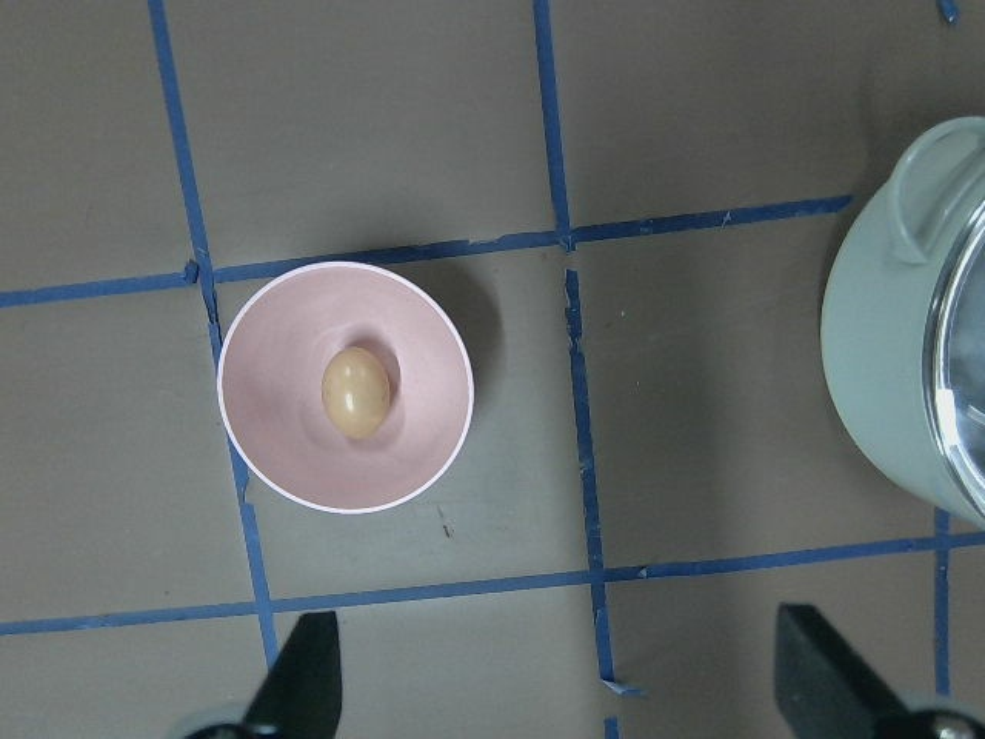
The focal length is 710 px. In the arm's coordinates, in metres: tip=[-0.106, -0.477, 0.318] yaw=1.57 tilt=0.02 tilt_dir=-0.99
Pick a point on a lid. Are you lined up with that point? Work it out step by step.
Lid: pixel (956, 357)
Going straight down, the gripper lands at: (527, 397)
Error right in the image ≈ 0.206 m
Error up in the image ≈ 0.036 m
Image right, in the arm's axes = (cos(yaw), sin(yaw)) = (cos(1.57), sin(1.57)) = (0.001, 1.000)
Image up, in the arm's axes = (-sin(yaw), cos(yaw)) = (-1.000, 0.001)
Move = error right × image right + error up × image up = 0.206 × (0.001, 1.000) + 0.036 × (-1.000, 0.001) = (-0.036, 0.206) m
New position = tip + move = (-0.106, -0.477) + (-0.036, 0.206) = (-0.142, -0.271) m
Distance to move = √((-0.036)² + 0.206²) = 0.209 m
Lined up (within 0.02 m)? 0.209 ≥ 0.02, so no
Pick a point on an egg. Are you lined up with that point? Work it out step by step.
Egg: pixel (354, 381)
Going straight down, the gripper lands at: (527, 397)
Error right in the image ≈ -0.107 m
Error up in the image ≈ 0.019 m
Image right, in the arm's axes = (cos(yaw), sin(yaw)) = (cos(1.57), sin(1.57)) = (0.001, 1.000)
Image up, in the arm's axes = (-sin(yaw), cos(yaw)) = (-1.000, 0.001)
Move = error right × image right + error up × image up = -0.107 × (0.001, 1.000) + 0.019 × (-1.000, 0.001) = (-0.019, -0.107) m
New position = tip + move = (-0.106, -0.477) + (-0.019, -0.107) = (-0.125, -0.584) m
Distance to move = √((-0.019)² + (-0.107)²) = 0.109 m
Lined up (within 0.02 m)? 0.109 ≥ 0.02, so no
